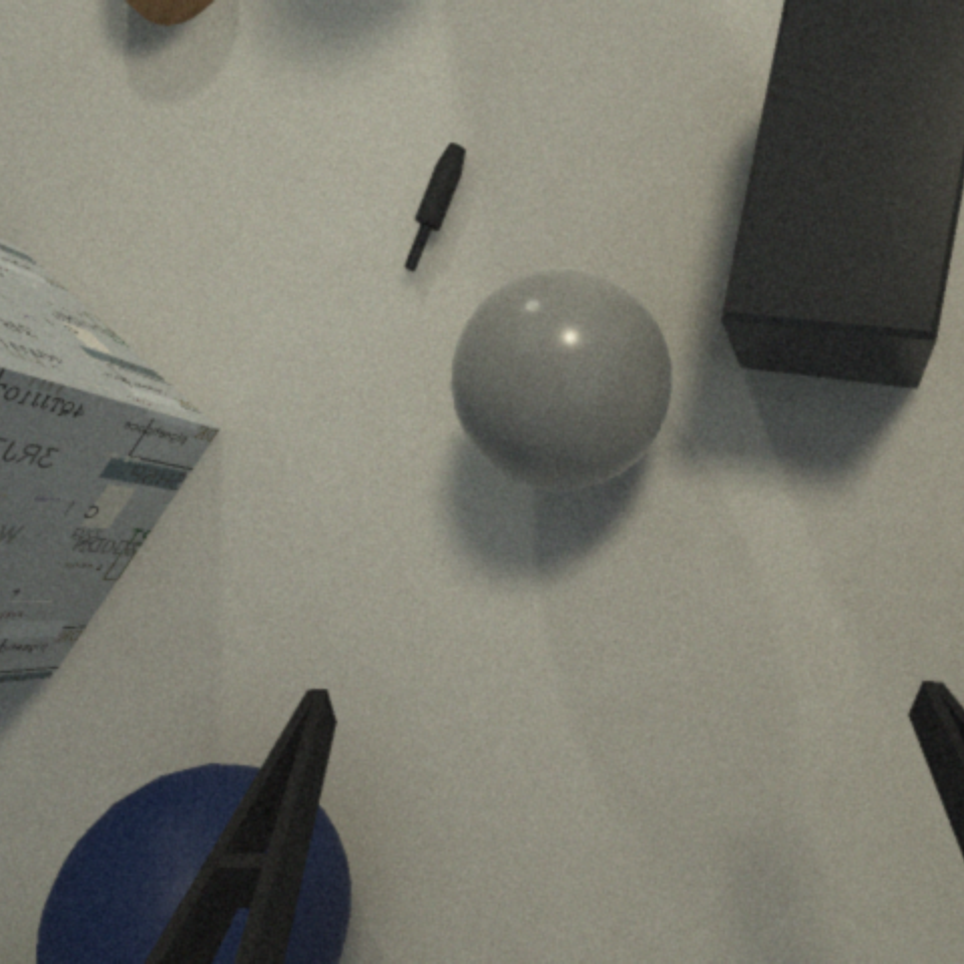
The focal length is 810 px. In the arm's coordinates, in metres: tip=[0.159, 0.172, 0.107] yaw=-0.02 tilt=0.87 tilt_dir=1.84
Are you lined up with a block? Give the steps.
Block: pixel (856, 187)
Spot straight below the gripper: (700, 665)
Gap right in the picture ≈ 0.041 m
Gap up in the picture ≈ 0.095 m
Picture right, in the arm's axes = (cos(yaw), sin(yaw)) = (cos(-0.02), sin(-0.02)) = (1.000, -0.020)
Picture up, in the arm's axes = (-sin(yaw), cos(yaw)) = (0.020, 1.000)
Move = gap right × picture right + gap up × picture up = 0.041 × (1.000, -0.020) + 0.095 × (0.020, 1.000) = (0.043, 0.094) m
Target = tip + move = (0.159, 0.172) + (0.043, 0.094) = (0.202, 0.266) m
Distance to move = √(0.043² + 0.094²) = 0.103 m
Lined up (within 0.02 m)? 0.103 ≥ 0.02, so no
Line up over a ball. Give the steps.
Ball: pixel (561, 378)
Spot straight below the gripper: (700, 665)
Gap right in the picture ≈ -0.018 m
Gap up in the picture ≈ 0.060 m
Picture right, in the arm's axes = (cos(yaw), sin(yaw)) = (cos(-0.02), sin(-0.02)) = (1.000, -0.020)
Picture up, in the arm's axes = (-sin(yaw), cos(yaw)) = (0.020, 1.000)
Move = gap right × picture right + gap up × picture up = -0.018 × (1.000, -0.020) + 0.060 × (0.020, 1.000) = (-0.017, 0.060) m
Target = tip + move = (0.159, 0.172) + (-0.017, 0.060) = (0.142, 0.232) m
Distance to move = √((-0.017)² + 0.060²) = 0.062 m
Lined up to begin with (within 0.02 m)? 0.062 ≥ 0.02, so no
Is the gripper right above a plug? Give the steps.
Plug: pixel (436, 199)
Spot straight below the gripper: (700, 665)
Gap right in the picture ≈ -0.068 m
Gap up in the picture ≈ 0.129 m
Picture right, in the arm's axes = (cos(yaw), sin(yaw)) = (cos(-0.02), sin(-0.02)) = (1.000, -0.020)
Picture up, in the arm's axes = (-sin(yaw), cos(yaw)) = (0.020, 1.000)
Move = gap right × picture right + gap up × picture up = -0.068 × (1.000, -0.020) + 0.129 × (0.020, 1.000) = (-0.065, 0.130) m
Target = tip + move = (0.159, 0.172) + (-0.065, 0.130) = (0.094, 0.302) m
Distance to move = √((-0.065)² + 0.130²) = 0.145 m
Lined up (within 0.02 m)? 0.145 ≥ 0.02, so no
